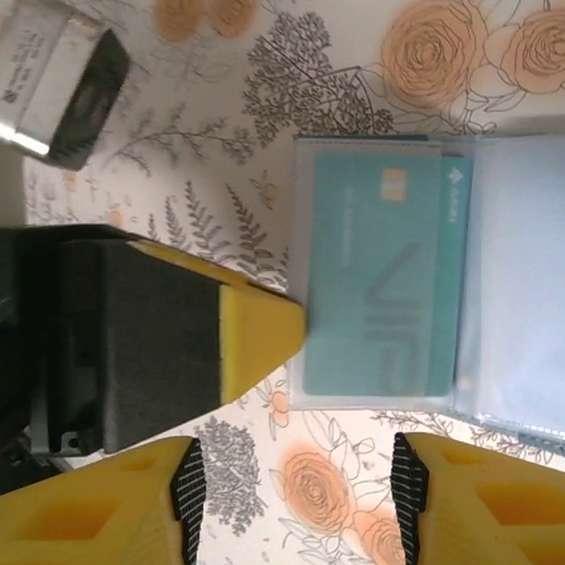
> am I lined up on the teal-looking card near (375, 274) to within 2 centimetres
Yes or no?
no
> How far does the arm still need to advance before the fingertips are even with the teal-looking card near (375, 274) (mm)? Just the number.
93
